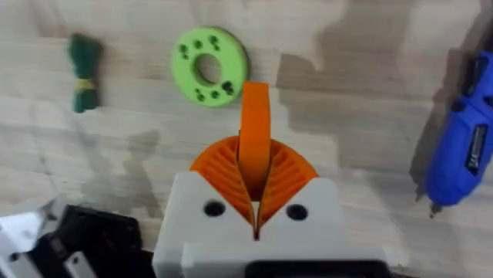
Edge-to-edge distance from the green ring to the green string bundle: 105 mm
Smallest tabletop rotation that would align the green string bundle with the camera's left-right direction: 85 deg
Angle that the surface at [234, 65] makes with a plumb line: 88 deg
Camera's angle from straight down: 29 deg
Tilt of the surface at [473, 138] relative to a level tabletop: 10 deg
